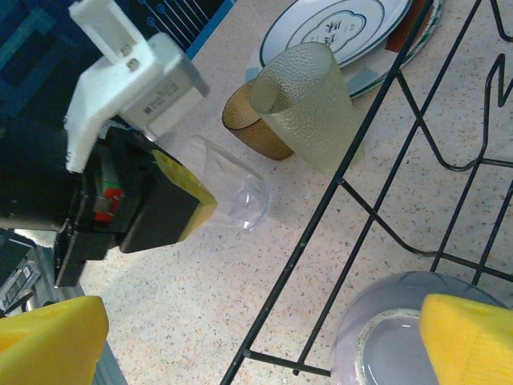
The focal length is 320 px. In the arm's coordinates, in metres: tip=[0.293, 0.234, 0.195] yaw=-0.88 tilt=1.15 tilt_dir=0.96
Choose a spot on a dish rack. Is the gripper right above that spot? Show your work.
Dish rack: pixel (244, 353)
Going straight down, the gripper lands at: (357, 356)
Gap right in the image: about -0.049 m
Gap up in the image: about 0.002 m
Image right, in the arm's axes = (cos(yaw), sin(yaw)) = (cos(-0.88), sin(-0.88)) = (0.637, -0.771)
Image up, in the arm's axes = (-sin(yaw), cos(yaw)) = (0.771, 0.637)
Move = gap right * image right + gap up * image up = -0.049 * (0.637, -0.771) + 0.002 * (0.771, 0.637) = (-0.030, 0.039) m
New position = tip + move = (0.293, 0.234) + (-0.030, 0.039) = (0.263, 0.273) m
Distance to move = sqrt((-0.030)^2 + 0.039^2) = 0.049 m
Lined up (within 0.02 m)? 0.049 >= 0.02, so no
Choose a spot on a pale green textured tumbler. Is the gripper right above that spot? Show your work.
Pale green textured tumbler: pixel (296, 80)
Going straight down, the gripper lands at: (357, 356)
Gap right in the image: about -0.006 m
Gap up in the image: about 0.214 m
Image right, in the arm's axes = (cos(yaw), sin(yaw)) = (cos(-0.88), sin(-0.88)) = (0.637, -0.771)
Image up, in the arm's axes = (-sin(yaw), cos(yaw)) = (0.771, 0.637)
Move = gap right * image right + gap up * image up = -0.006 * (0.637, -0.771) + 0.214 * (0.771, 0.637) = (0.161, 0.141) m
New position = tip + move = (0.293, 0.234) + (0.161, 0.141) = (0.454, 0.375) m
Distance to move = sqrt(0.161^2 + 0.141^2) = 0.214 m
Lined up (within 0.02 m)? 0.214 >= 0.02, so no
